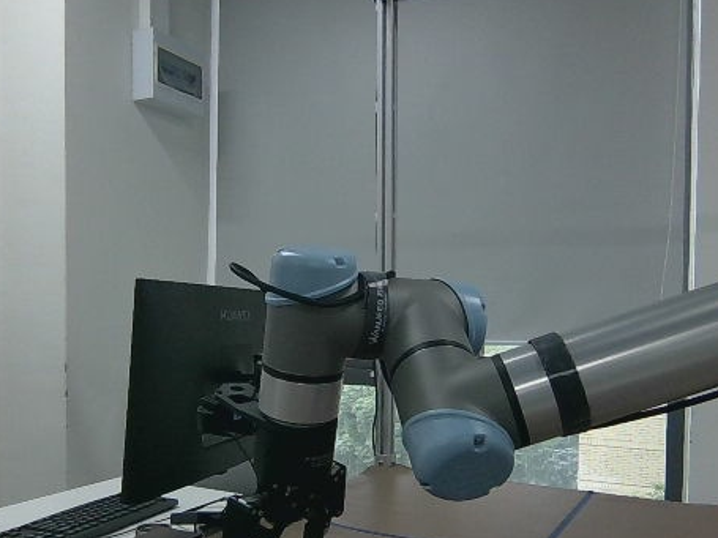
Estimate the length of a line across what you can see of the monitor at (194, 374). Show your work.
Real span ≈ 31.9 cm
Endpoints: (187, 485), (201, 284)
Apparent span = √((201 - 187)² + (485 - 284)²) = 201 px
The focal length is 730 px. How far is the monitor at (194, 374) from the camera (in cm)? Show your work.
Depth = focal length · real span / apparent span = 730 · 31.9 / 201 = 115.9 cm
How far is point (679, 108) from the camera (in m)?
2.272
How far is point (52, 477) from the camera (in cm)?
240.0
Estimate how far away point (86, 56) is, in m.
2.395
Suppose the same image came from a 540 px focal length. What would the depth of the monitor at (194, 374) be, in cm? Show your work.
Depth = focal length · real span / apparent span = 540 · 31.9 / 201 = 85.7 cm
